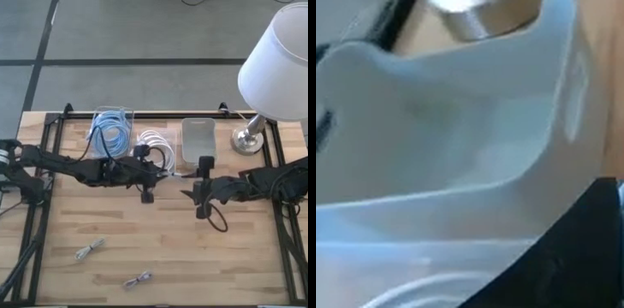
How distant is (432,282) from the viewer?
13.12 inches

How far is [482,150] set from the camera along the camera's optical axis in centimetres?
38.0

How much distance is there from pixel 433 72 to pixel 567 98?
14.9 centimetres

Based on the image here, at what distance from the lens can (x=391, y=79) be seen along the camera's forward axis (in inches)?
16.30

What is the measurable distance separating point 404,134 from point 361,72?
2.20 inches

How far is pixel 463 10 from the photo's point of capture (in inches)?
17.95

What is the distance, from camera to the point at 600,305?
69mm

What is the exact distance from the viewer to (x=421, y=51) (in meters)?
0.503

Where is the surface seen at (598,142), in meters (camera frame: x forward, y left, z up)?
(0.312, -0.077, 0.006)

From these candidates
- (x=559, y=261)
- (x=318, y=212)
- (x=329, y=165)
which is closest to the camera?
(x=559, y=261)

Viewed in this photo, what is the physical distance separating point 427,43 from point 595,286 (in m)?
0.458

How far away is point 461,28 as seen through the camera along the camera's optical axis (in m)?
0.471

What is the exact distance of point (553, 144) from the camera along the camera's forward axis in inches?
9.74

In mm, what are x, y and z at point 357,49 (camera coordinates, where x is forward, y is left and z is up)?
(399, 76, 74)

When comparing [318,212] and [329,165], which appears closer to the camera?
[318,212]

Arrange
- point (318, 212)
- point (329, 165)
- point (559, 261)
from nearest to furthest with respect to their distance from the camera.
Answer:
point (559, 261) < point (318, 212) < point (329, 165)

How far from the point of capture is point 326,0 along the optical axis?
120.60 inches

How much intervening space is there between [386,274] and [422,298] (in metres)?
0.041

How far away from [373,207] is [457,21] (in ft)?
0.778

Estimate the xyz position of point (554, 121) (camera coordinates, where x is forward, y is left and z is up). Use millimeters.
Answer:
(251, -40, 15)

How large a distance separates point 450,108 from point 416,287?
140 mm

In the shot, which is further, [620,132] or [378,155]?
[378,155]
